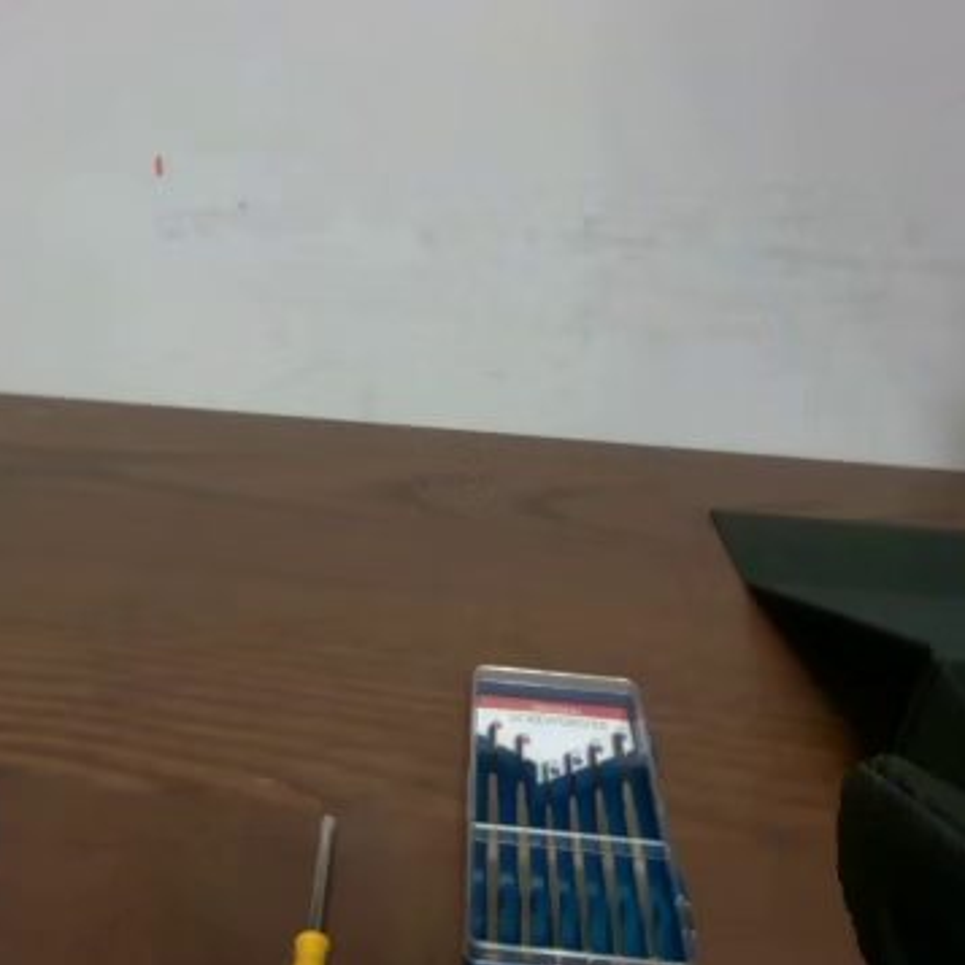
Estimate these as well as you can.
in gripper-cam coordinates, is the blue screwdriver-set case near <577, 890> an up move or a down move?
Answer:
Down from the camera's view.
in gripper-cam coordinates, is the screwdriver near <317, 923> an up move or a down move?
Answer:
Down from the camera's view.
By how much, and which way, is the screwdriver near <317, 923> off to the side of the gripper?
Answer:
About 3.2 cm to the left.
What left-right shift would put the TCP in line with the blue screwdriver-set case?
Answer:
Approximately 5.2 cm to the right.
How much reach is still needed along the approach axis to get level with the screwdriver near <317, 923>?
Answer:
About 11.9 cm along the axis.
The blue screwdriver-set case: how far in front of the fingers, along the direction the hand points?
Answer:
12.5 cm ahead.
